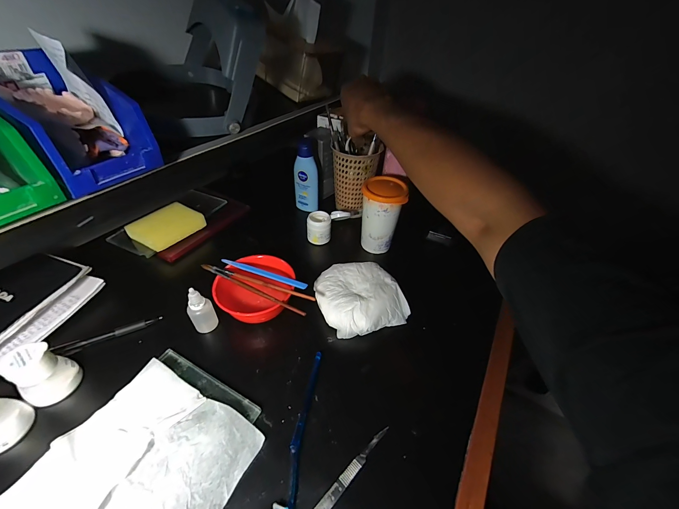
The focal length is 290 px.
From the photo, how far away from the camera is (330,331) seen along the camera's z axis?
40.8 centimetres

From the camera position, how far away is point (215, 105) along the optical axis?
0.525 metres

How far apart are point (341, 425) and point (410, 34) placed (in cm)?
96.0

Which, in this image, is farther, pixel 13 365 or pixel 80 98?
pixel 80 98

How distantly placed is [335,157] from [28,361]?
1.626 ft

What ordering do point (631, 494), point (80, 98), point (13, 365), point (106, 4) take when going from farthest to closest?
point (106, 4), point (80, 98), point (13, 365), point (631, 494)

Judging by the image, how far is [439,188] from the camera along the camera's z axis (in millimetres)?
340

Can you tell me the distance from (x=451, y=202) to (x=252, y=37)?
1.157 ft

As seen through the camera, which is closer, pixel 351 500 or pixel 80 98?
pixel 351 500

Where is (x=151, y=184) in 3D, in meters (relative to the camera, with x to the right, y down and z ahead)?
(-0.400, -0.149, 0.605)

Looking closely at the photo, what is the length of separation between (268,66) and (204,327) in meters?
0.539

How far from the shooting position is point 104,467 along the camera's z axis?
0.875 ft

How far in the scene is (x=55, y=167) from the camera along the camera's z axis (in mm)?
269

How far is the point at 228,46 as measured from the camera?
1.288ft

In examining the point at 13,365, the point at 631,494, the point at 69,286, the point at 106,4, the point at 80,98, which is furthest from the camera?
the point at 106,4

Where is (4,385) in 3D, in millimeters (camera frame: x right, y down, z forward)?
(-356, 139, 303)

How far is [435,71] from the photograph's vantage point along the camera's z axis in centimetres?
77.4

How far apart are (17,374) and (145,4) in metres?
0.565

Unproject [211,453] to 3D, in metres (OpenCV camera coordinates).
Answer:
(-0.127, 0.197, 0.282)

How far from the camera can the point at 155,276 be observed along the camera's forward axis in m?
0.497

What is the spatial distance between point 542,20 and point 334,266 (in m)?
0.541

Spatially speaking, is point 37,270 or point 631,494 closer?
point 631,494

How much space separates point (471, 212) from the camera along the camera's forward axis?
30.9cm
